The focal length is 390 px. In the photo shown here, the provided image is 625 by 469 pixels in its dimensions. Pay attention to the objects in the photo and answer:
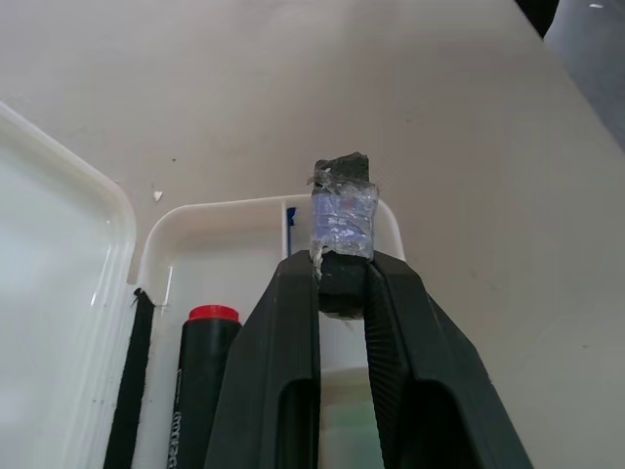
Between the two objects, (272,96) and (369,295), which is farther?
(272,96)

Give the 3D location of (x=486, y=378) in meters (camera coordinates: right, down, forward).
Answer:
(0.029, 0.023, 0.063)

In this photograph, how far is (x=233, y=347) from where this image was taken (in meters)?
0.067

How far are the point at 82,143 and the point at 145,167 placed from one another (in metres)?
0.045

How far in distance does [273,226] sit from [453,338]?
93mm

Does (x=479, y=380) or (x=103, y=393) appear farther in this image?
(x=103, y=393)

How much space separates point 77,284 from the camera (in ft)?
0.413

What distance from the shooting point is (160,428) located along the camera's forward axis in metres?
0.116

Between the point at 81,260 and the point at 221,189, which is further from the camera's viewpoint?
the point at 221,189

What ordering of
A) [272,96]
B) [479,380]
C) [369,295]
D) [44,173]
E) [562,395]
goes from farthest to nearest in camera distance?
[272,96], [44,173], [562,395], [369,295], [479,380]

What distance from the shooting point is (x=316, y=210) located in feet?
0.325

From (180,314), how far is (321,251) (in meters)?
0.070

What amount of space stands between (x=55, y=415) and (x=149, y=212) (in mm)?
81

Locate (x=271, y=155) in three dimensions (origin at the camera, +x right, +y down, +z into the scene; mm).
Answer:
(-18, -36, 174)

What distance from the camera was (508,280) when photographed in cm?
12.6

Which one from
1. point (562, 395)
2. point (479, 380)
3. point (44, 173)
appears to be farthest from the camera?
point (44, 173)

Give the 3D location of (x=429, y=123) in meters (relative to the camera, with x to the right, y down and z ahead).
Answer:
(0.053, -0.051, 0.173)

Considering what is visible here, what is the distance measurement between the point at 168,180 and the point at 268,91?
0.073 metres

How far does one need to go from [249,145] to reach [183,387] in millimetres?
112

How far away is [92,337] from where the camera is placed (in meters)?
0.119

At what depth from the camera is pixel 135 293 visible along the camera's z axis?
133mm

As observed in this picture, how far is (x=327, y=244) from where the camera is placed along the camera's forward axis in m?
0.091

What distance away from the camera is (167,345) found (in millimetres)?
130
